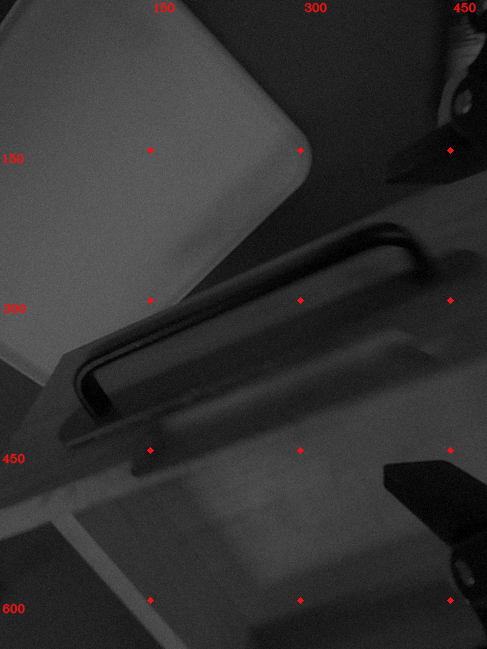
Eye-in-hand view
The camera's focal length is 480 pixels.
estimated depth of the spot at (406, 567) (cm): 35
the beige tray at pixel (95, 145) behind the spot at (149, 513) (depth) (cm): 11
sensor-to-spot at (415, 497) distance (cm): 12
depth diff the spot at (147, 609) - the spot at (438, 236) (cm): 7
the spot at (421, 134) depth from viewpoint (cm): 43
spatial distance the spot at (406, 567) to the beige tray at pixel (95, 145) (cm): 42
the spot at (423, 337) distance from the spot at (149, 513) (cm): 22
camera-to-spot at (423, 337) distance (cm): 16
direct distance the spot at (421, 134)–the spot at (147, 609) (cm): 43
